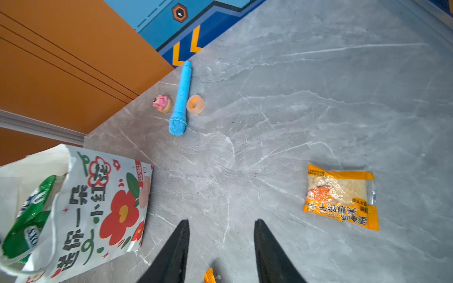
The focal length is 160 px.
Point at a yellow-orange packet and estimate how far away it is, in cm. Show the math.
Position in the image: (340, 193)
Edges: (340, 220), (347, 171)
Size in the image = √((347 - 340)² + (220 - 171)²) = 49 px
True size ≈ 7.0 cm
Depth = focal length · true size / size in the image = 160 · 7.0 / 49 = 22.9 cm
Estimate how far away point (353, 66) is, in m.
0.300
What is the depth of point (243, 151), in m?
0.358
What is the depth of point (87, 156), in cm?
26.0
